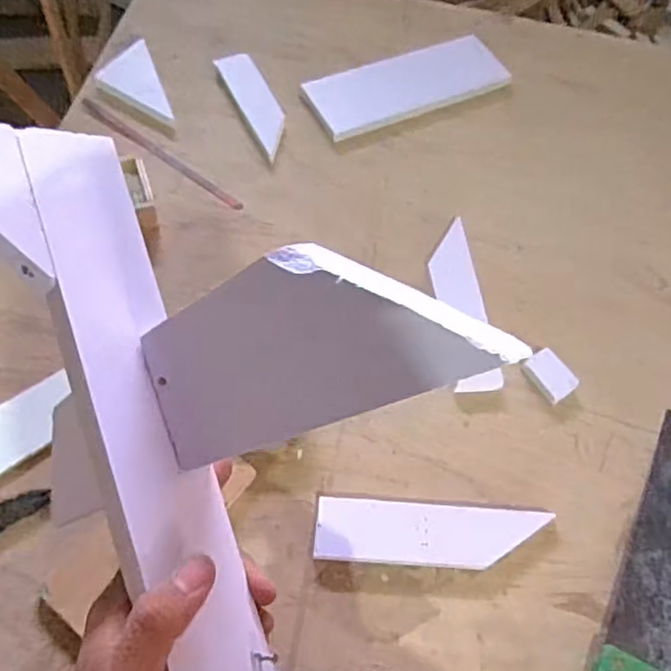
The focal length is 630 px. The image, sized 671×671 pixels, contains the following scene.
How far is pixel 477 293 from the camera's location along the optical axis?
2.698 ft

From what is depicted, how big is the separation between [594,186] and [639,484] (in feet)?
1.571

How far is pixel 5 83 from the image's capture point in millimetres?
1598

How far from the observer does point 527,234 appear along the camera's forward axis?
3.015ft

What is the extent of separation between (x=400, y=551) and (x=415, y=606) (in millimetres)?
55

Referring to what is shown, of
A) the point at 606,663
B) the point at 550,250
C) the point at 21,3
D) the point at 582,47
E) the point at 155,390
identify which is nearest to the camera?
the point at 155,390

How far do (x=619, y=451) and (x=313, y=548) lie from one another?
375 millimetres

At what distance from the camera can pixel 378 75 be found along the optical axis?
40.41 inches

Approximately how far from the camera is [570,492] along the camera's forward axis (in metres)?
0.723

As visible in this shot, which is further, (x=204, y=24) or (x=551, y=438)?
(x=204, y=24)

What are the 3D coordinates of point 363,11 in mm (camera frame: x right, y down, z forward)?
(49, -561, 1093)

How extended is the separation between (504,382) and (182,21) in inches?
29.98

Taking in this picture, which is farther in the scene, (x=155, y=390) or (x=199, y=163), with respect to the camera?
(x=199, y=163)

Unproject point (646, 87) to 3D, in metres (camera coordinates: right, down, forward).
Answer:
(0.555, -0.444, 1.130)

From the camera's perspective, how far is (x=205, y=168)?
918mm

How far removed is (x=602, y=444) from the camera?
74.5cm

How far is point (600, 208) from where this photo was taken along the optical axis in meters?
0.961

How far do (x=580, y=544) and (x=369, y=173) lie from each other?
1.871 feet

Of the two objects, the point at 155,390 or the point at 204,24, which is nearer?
the point at 155,390

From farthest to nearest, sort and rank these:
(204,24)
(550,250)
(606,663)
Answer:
(204,24)
(550,250)
(606,663)

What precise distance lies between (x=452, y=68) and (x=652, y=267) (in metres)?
0.452

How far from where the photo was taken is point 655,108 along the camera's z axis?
108.5cm

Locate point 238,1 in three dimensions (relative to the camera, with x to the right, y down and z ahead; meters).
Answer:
(-0.161, -0.556, 1.050)
